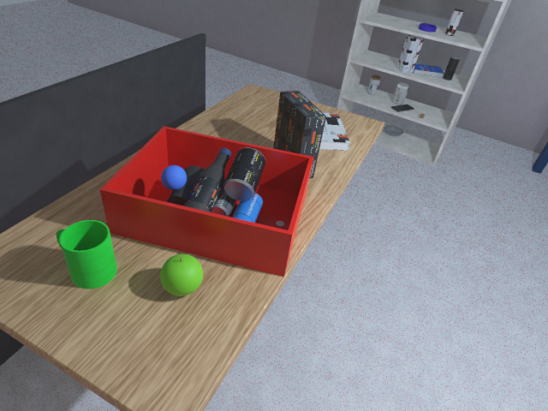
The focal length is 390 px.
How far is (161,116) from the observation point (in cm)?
153.0

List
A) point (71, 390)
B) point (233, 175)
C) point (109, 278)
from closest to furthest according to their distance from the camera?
point (109, 278)
point (233, 175)
point (71, 390)

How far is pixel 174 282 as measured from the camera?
0.69 metres

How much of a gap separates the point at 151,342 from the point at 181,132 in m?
0.54

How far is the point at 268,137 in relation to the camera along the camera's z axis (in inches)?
49.98

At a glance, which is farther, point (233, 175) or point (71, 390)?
point (71, 390)

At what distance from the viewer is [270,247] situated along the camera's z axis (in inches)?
30.16

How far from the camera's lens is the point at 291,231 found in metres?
0.74

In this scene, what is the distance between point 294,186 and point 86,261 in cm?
53.7

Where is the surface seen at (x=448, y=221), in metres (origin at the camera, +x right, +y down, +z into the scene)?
(0.937, 0.085, 2.120)

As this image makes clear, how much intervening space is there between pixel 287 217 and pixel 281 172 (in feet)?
0.42

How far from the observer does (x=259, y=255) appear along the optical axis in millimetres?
785

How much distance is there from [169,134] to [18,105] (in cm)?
39.6

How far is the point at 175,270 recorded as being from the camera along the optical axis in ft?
2.29

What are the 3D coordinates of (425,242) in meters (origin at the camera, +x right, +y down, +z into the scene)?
(0.757, 0.186, 1.961)

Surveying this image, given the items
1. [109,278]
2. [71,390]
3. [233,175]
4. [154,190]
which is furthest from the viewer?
[71,390]

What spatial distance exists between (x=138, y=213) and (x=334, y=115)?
2.782 ft

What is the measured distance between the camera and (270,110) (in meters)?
1.43

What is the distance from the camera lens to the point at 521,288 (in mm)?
1790

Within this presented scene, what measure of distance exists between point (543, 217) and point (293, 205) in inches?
76.06

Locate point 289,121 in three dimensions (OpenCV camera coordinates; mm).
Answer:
(42, -230, 1057)

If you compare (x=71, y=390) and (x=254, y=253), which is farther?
(x=71, y=390)
